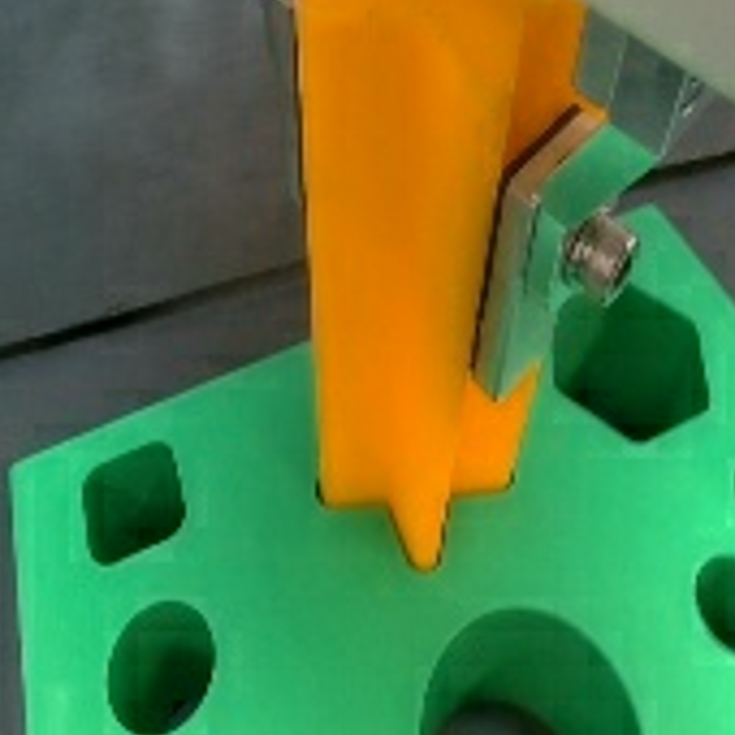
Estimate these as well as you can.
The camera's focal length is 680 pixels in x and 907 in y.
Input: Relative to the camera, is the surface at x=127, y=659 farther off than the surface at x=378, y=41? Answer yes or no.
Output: yes
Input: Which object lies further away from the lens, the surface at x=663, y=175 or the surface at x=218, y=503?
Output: the surface at x=663, y=175
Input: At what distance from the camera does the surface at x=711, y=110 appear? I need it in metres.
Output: around 0.333 m
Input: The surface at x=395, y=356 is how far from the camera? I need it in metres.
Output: around 0.148 m
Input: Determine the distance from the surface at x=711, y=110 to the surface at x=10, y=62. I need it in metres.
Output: around 0.317 m
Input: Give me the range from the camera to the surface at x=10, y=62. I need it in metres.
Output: around 0.270 m
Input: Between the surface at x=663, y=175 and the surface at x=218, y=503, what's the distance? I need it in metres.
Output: around 0.261 m
